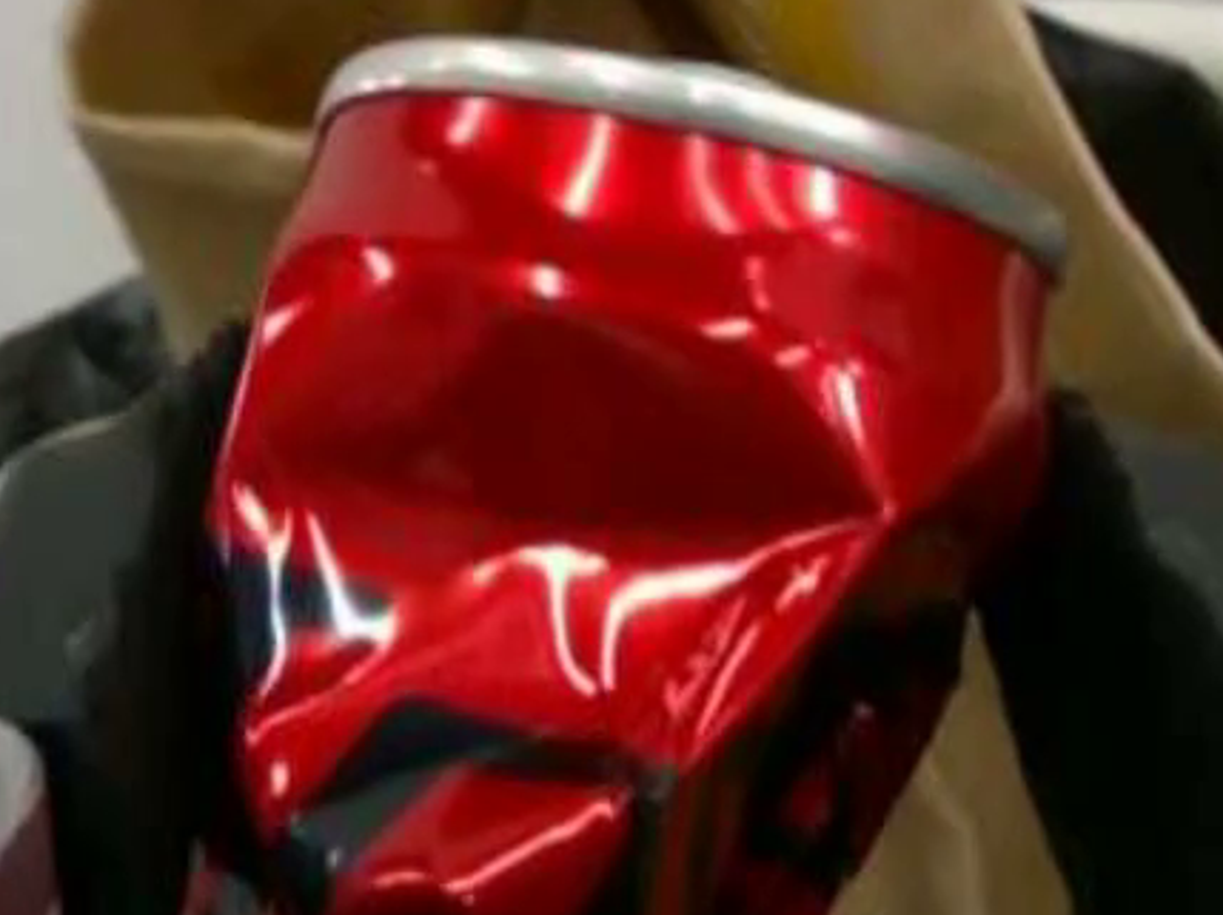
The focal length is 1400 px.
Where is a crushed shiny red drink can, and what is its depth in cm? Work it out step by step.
Position in the image: (631, 457)
Edges: (241, 684), (926, 738)
Size in the image = √((926 - 241)² + (738 - 684)²) = 687 px
Actual size ≈ 5.3 cm
Depth = focal length · actual size / size in the image = 1400 · 5.3 / 687 = 10.8 cm
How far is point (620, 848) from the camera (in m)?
0.094
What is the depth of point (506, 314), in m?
0.100
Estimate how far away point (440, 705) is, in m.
0.097
